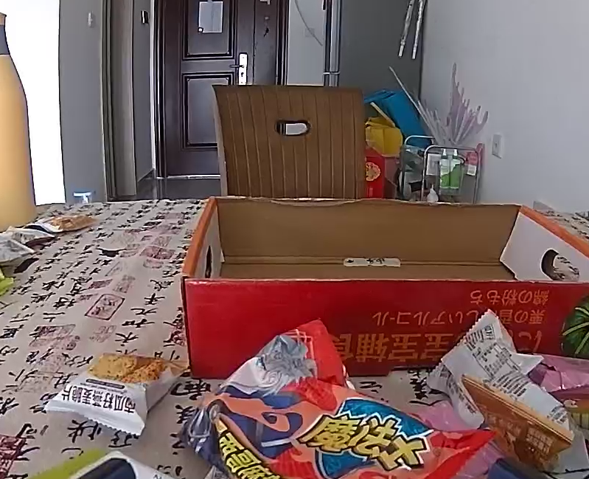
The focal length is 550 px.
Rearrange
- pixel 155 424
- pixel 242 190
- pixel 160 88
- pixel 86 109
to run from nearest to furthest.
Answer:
pixel 155 424, pixel 242 190, pixel 86 109, pixel 160 88

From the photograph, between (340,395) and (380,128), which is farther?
(380,128)

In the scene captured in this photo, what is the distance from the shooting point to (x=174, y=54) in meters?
4.73

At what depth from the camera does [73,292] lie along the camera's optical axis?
1.610 feet

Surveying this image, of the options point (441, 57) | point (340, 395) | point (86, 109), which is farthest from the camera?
point (86, 109)

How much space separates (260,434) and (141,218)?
1.900 feet

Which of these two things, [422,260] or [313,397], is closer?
[313,397]

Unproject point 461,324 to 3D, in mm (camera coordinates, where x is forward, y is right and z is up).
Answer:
(346, 109, -54)

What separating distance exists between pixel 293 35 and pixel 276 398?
4.88 m

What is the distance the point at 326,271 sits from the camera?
54.6 cm

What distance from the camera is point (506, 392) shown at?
0.801ft

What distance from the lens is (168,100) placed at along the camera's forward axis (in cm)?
481.3

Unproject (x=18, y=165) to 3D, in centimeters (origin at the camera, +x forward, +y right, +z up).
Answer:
(70.3, -38.5, 11.5)

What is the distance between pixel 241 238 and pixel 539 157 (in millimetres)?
1482

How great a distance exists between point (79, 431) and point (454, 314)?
0.24 m

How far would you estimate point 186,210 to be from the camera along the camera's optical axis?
785 mm

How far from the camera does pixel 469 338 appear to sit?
33.0 cm

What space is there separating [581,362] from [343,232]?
28.4 cm

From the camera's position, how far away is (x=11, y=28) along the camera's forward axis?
252.1 cm

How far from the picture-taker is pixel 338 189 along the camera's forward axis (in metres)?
1.43

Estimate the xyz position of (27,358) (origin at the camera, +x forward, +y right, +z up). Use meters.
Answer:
(0.371, -0.200, -0.082)

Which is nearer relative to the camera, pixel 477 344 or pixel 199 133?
pixel 477 344

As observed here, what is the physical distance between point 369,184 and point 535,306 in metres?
1.80
